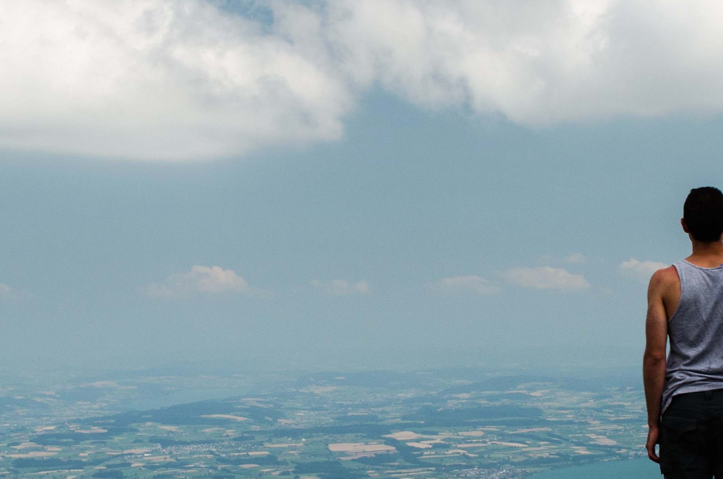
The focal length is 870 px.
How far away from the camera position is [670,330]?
6.89 meters

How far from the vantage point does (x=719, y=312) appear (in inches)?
263

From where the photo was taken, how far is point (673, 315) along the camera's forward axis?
6833mm

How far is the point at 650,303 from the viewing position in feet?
22.4
